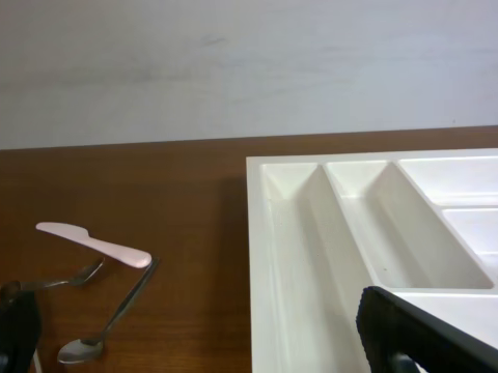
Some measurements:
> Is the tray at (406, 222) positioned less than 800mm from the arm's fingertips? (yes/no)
yes
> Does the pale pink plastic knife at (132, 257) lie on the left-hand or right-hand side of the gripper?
left
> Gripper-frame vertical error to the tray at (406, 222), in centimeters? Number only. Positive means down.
11.5
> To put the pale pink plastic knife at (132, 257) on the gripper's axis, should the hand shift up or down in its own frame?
down
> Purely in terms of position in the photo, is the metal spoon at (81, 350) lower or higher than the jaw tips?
lower
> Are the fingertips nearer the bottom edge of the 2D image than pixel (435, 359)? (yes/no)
no
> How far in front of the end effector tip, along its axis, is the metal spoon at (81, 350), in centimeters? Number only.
11.1
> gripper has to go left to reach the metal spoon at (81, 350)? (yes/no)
yes
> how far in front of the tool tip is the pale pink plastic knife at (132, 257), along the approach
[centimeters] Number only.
22.0
